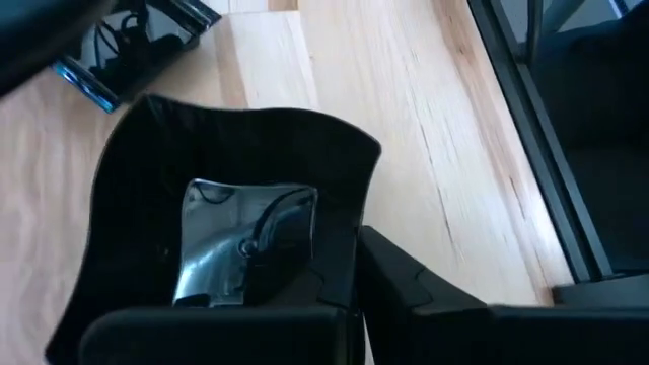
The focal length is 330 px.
Question: Tell which is farther away: the surface at 245,198 or the surface at 501,168.
Answer: the surface at 501,168

Question: What's the range from the camera to the surface at 446,273, in cm?
Answer: approx. 14.1 centimeters

Question: How far away from the viewer does the surface at 102,279 sit, in cm?
Answer: approx. 9.7 centimeters

Question: In terms of depth, which comes first from the camera: the surface at 617,163 or the surface at 461,285?
Answer: the surface at 461,285

Question: does the surface at 450,249 sit further than 9.8 centimeters away from the lens
(yes/no)
Answer: yes

